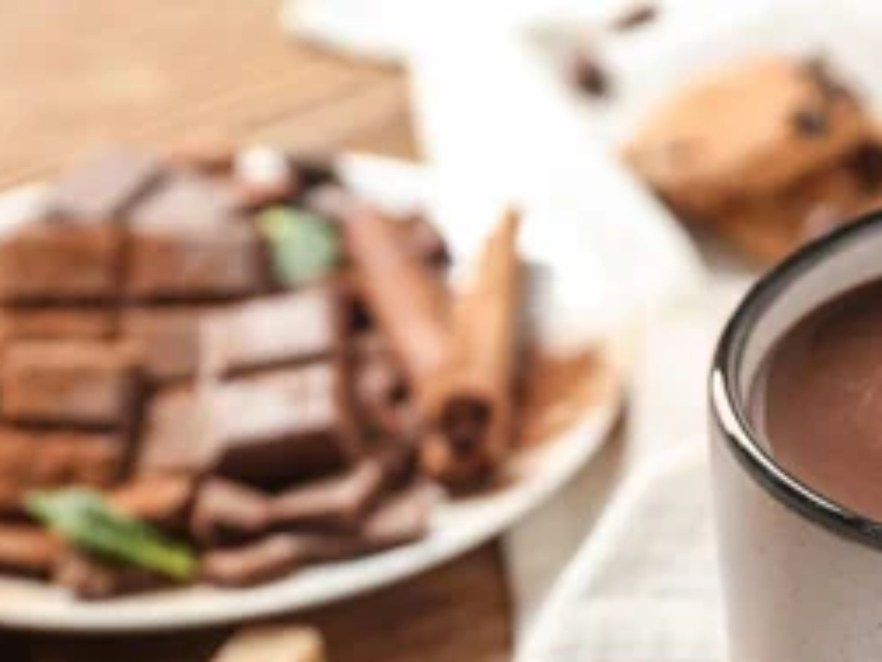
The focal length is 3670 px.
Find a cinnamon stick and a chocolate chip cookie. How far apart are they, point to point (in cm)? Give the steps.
Cinnamon stick: pixel (477, 369), depth ≈ 74.1 cm
Chocolate chip cookie: pixel (747, 131), depth ≈ 78.9 cm
Difference in the image plane ≈ 7.9 cm
Depth difference = 78.9 - 74.1 = 4.8 cm
Distance = √(difference in the image plane² + depth difference²) = √(7.9² + 4.8²) = 9.2 cm
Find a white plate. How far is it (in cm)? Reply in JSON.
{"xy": [173, 607], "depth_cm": 69.1}
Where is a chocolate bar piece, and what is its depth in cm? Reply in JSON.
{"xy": [36, 457], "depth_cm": 73.8}
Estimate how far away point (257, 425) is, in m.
0.732
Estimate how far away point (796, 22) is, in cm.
84.6
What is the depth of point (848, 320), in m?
0.592
